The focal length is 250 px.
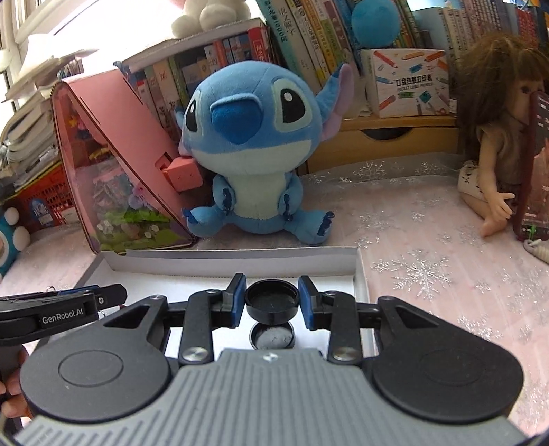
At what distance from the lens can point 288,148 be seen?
0.234 m

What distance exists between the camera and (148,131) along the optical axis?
0.290 meters

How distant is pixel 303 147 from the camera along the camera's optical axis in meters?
0.240

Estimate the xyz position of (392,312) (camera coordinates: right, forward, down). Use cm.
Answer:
(4.0, 7.6, 3.0)

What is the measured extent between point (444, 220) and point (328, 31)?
0.992 ft

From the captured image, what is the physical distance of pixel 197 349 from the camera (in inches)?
2.34

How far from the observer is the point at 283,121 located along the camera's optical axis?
8.57 inches

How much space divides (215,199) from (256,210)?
0.157ft

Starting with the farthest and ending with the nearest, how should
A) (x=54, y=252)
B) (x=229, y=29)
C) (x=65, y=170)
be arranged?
(x=54, y=252) > (x=229, y=29) > (x=65, y=170)

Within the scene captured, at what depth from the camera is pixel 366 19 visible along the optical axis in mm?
245

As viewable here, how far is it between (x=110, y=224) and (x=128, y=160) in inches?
4.42

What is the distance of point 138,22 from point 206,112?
0.454 metres

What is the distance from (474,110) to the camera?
0.219 m

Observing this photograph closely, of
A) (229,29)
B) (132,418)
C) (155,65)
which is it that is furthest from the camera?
(155,65)

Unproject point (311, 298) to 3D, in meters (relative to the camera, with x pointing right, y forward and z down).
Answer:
(0.015, 0.103, 0.031)

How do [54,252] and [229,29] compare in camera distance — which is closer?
[229,29]

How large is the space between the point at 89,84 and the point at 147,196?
0.516 ft

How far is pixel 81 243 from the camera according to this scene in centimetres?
36.0

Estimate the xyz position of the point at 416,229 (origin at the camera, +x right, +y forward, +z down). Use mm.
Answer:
(155, 251, 8)

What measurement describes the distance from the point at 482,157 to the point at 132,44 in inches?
26.84

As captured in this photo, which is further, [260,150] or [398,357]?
[260,150]

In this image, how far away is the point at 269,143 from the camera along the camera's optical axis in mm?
225

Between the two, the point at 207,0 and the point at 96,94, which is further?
the point at 207,0
